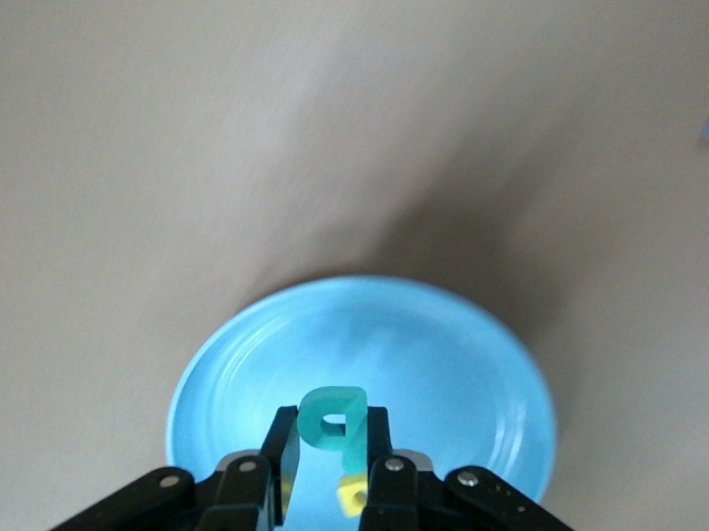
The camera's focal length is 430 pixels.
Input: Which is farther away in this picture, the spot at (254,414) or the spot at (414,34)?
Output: The spot at (254,414)
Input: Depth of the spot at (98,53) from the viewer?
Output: Approximately 18.5 centimeters
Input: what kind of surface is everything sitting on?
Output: a plain, light greyish-beige surface
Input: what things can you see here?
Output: there's a blue plate, a black gripper, a teal character-shaped piece, a small yellow piece and a bit of something blue at the right edge.
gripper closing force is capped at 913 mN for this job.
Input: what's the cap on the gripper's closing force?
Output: the closing force is capped at 913 mN.
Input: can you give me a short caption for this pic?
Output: a black robot gripper holds a teal, letter-like piece over a round dish.
